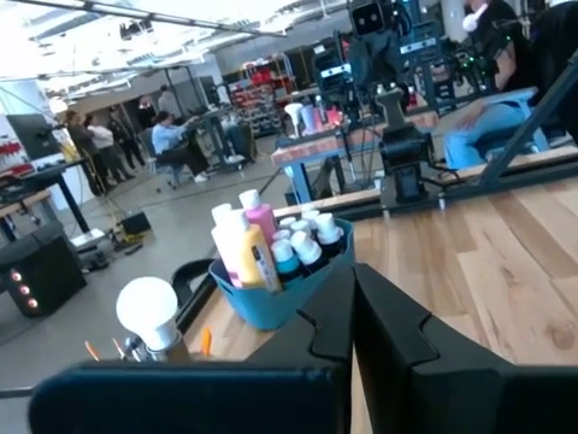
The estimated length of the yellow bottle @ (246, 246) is 4 inches.
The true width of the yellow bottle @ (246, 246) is 2 inches.
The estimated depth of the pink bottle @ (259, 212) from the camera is 22 inches.
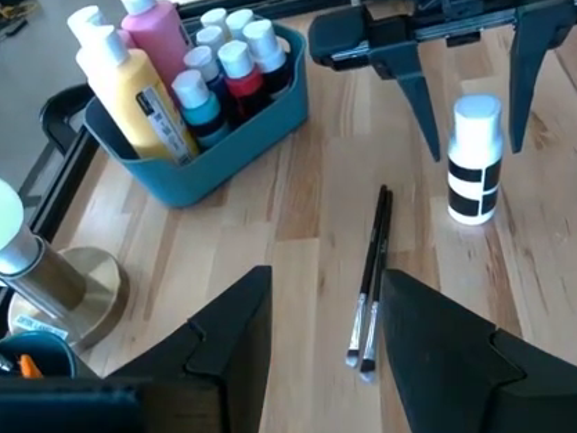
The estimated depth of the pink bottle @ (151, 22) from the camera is 15 inches.
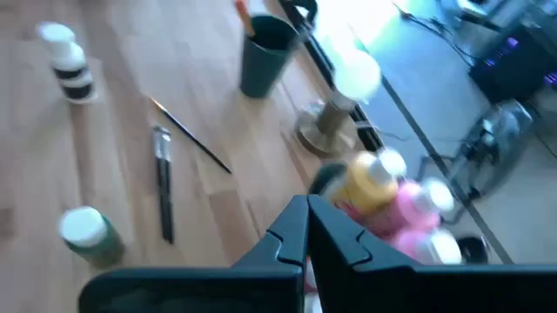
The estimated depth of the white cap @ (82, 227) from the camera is 8 inches.
